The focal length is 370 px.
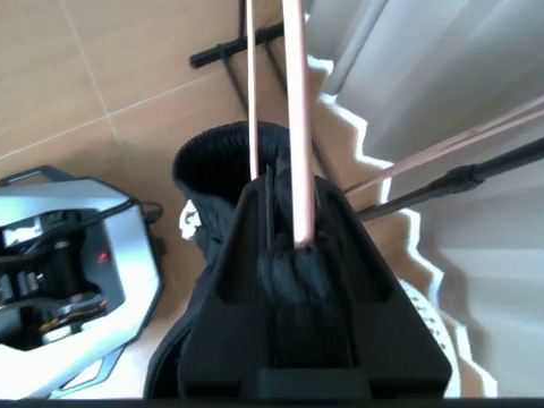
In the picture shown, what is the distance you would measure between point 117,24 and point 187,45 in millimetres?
257

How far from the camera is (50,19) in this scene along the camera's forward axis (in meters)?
1.239

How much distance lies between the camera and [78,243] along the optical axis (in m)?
0.991

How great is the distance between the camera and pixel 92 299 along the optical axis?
0.985m

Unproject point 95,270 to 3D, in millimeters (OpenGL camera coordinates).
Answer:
(-485, -182, -990)

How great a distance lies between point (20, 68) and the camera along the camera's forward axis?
47.62 inches

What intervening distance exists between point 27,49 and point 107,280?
0.865m

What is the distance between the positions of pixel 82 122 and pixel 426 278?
126.5cm

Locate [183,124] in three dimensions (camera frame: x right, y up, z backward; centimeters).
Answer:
(-30.2, 26.9, -123.2)

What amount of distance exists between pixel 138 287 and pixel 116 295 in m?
0.070

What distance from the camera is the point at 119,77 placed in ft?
4.049

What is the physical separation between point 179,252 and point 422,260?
805 mm

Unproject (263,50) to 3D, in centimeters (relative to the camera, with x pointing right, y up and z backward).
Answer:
(-3.1, 53.8, -128.4)

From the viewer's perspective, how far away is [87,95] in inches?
47.95

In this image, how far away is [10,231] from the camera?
95.0 centimetres

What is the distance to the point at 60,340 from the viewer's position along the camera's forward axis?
95.4 cm

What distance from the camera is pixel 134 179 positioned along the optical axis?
1197 mm

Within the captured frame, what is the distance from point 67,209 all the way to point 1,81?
0.606 m
